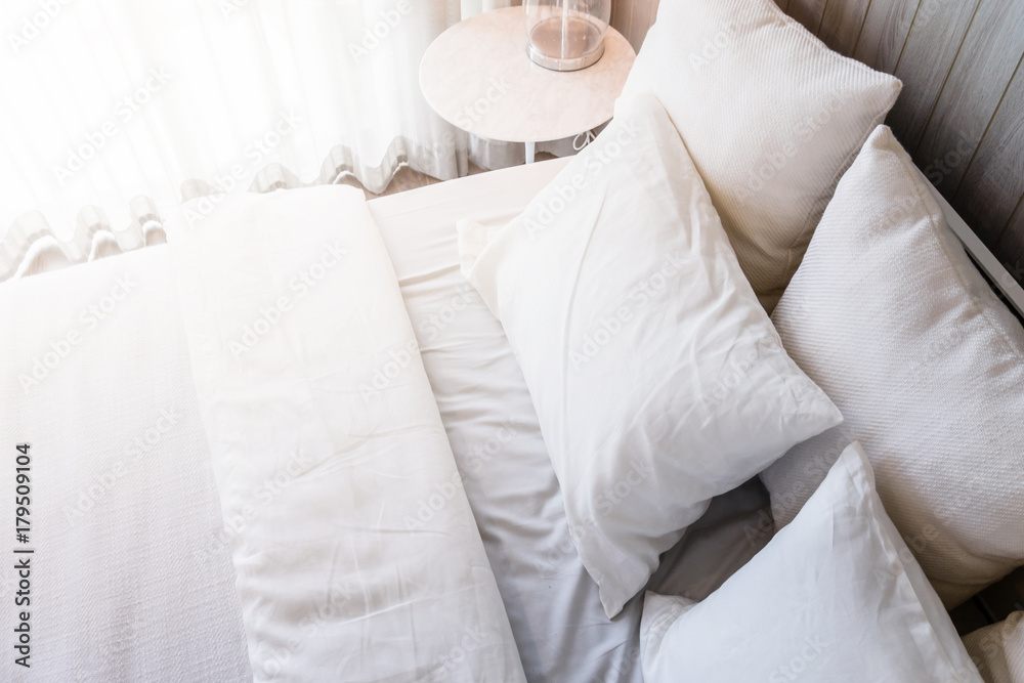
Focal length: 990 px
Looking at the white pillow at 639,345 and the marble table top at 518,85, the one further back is the marble table top.
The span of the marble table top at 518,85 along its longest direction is 0.44m.
